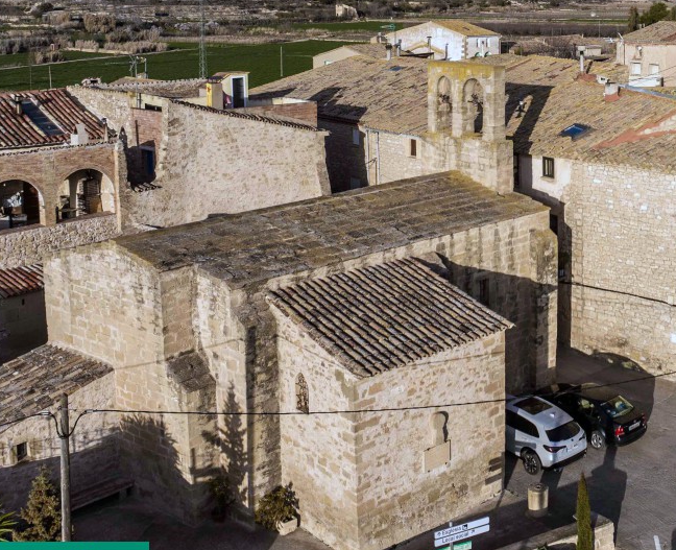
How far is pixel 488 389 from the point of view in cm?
2139

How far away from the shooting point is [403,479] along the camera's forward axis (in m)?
20.1

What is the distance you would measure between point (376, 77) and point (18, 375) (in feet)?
67.7

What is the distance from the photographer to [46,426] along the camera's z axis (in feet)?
69.7

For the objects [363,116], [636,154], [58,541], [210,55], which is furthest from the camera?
[210,55]

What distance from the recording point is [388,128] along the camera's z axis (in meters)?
33.9

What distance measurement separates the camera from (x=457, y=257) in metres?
24.3

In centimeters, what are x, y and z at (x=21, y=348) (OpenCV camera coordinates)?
(-766, 177, 2701)

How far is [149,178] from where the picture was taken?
103ft

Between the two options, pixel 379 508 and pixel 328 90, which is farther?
pixel 328 90

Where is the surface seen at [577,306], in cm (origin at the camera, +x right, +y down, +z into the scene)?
(629, 82, 2954)

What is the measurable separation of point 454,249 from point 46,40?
56.1 meters

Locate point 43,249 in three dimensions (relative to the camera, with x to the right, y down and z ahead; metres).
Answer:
(-7.54, -0.64, 28.53)

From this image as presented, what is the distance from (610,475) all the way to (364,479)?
6.39 metres

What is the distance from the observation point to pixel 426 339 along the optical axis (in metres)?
20.0

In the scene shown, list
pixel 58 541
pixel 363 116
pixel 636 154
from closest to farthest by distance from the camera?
pixel 58 541
pixel 636 154
pixel 363 116

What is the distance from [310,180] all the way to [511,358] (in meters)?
8.59

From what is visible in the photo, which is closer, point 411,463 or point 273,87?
point 411,463

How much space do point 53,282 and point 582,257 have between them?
44.8 feet

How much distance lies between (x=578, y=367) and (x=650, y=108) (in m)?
7.13

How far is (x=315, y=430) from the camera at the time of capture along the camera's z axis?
20.0m

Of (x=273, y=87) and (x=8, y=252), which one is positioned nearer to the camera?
(x=8, y=252)

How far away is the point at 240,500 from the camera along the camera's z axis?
2098cm
